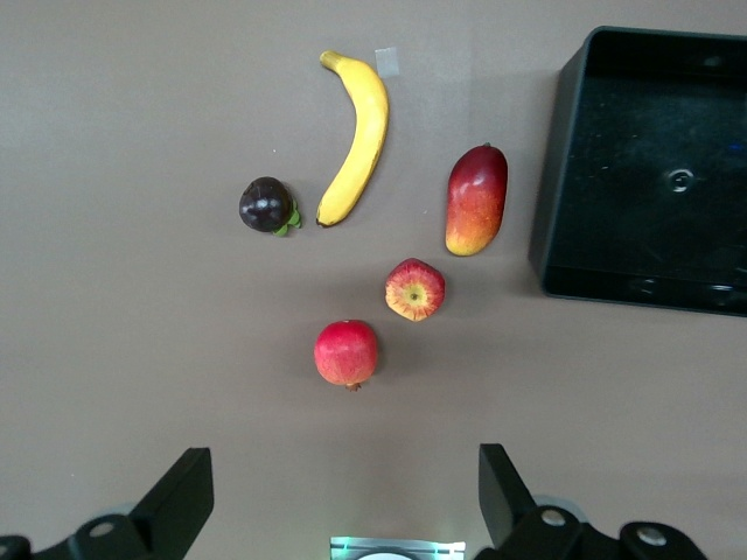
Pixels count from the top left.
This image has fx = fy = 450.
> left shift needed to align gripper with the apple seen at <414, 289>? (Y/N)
N
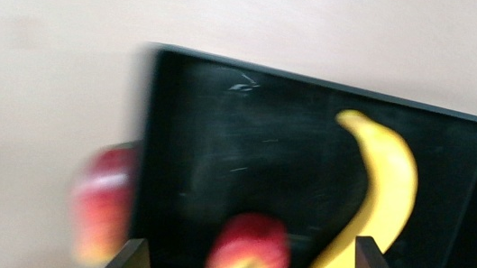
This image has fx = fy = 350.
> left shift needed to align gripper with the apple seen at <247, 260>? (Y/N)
Y
